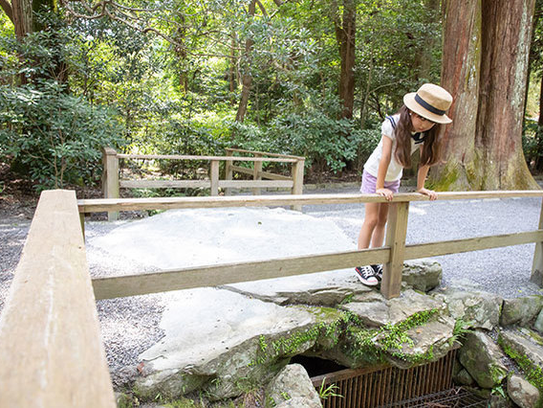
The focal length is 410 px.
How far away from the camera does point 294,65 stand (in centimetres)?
1002

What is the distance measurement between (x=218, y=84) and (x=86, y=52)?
5.77m

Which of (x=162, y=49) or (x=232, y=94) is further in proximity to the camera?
(x=232, y=94)

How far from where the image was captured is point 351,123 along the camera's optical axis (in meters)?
10.8

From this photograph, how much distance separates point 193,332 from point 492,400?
97.7 inches

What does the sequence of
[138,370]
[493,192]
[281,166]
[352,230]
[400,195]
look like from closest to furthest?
[138,370] < [400,195] < [493,192] < [352,230] < [281,166]

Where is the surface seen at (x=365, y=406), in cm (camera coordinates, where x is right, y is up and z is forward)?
(75, -161, 328)

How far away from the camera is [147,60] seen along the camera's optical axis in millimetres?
8082

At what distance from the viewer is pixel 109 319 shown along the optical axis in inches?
116

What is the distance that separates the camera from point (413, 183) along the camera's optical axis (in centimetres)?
1071

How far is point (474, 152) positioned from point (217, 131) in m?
5.47

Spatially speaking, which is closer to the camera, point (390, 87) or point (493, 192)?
point (493, 192)

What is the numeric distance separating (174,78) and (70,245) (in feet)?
39.0

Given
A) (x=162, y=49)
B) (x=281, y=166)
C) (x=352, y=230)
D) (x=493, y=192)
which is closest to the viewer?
(x=493, y=192)

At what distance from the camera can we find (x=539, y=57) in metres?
14.7

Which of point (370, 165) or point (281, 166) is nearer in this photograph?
point (370, 165)

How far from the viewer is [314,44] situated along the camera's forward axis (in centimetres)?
717

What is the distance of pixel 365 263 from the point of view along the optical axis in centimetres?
314

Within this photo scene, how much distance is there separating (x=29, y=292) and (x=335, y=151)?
954cm

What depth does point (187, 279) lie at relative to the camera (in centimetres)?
248

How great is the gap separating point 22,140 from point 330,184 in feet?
20.9

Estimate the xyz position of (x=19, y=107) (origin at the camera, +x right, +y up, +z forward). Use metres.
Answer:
(-3.62, 1.38, 6.00)

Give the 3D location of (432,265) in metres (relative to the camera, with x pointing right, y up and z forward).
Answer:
(1.54, -0.59, 3.93)
